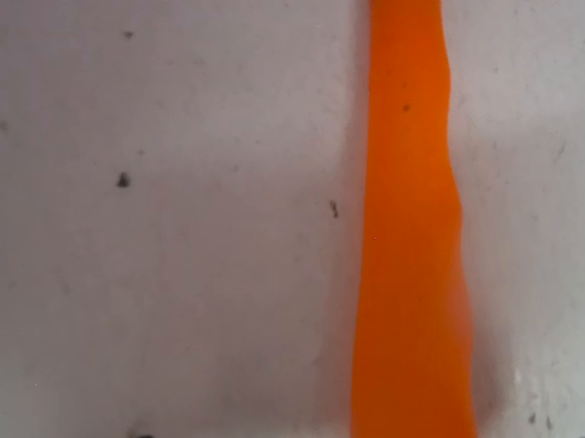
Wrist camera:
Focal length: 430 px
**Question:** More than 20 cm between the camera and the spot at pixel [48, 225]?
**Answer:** no

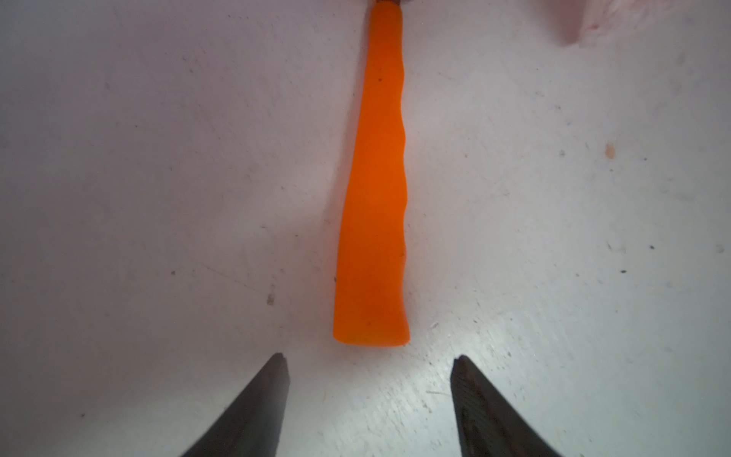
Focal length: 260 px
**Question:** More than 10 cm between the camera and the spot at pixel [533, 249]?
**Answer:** yes

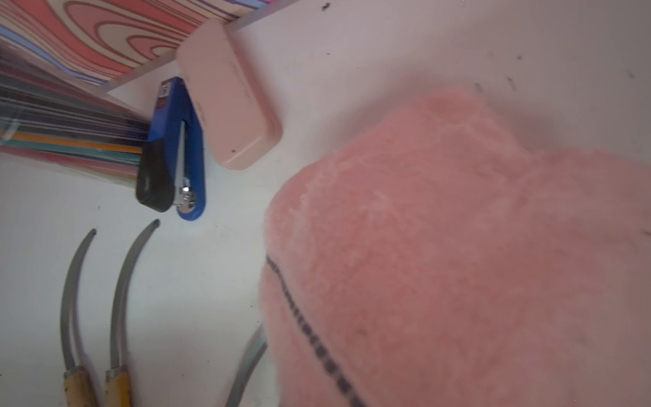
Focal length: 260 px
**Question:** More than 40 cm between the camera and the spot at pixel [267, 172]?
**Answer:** no

